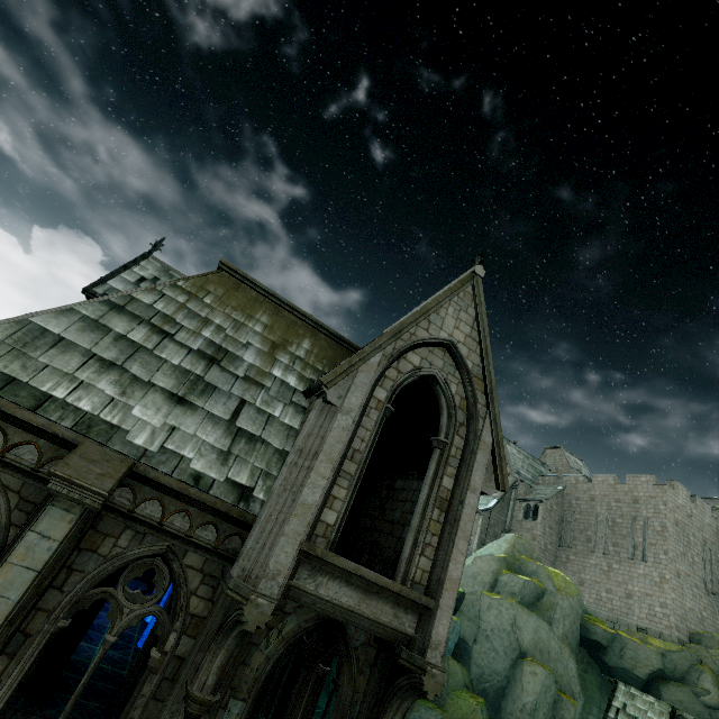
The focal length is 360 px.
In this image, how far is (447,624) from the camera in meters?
7.34

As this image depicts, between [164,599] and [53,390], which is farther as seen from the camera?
[164,599]

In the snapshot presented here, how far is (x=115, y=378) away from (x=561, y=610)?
28.8 meters

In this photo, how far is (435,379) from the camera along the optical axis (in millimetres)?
9477

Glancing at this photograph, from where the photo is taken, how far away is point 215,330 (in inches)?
379

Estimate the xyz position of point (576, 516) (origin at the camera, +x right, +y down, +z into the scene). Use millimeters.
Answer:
(21580, 15558, 35688)

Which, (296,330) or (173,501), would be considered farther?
(296,330)

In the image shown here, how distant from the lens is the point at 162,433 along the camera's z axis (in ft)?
23.9

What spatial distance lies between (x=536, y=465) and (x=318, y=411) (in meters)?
46.6

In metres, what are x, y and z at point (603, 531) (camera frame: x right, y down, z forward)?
(22.28, 15.72, 32.78)

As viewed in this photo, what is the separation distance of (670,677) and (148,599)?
31.8 meters

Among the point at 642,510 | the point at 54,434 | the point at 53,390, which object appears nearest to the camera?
the point at 54,434

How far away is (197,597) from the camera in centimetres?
678

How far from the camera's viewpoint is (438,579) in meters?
7.65

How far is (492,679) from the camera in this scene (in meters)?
21.8

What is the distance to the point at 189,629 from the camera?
6.59 m

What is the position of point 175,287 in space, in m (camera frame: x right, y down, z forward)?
(-5.00, -1.97, 9.78)

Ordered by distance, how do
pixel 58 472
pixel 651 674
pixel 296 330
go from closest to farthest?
1. pixel 58 472
2. pixel 296 330
3. pixel 651 674

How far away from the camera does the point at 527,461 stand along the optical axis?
149 feet

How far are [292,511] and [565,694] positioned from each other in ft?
83.3

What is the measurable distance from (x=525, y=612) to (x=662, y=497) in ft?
57.2

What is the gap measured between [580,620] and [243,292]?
1143 inches

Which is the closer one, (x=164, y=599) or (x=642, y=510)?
(x=164, y=599)
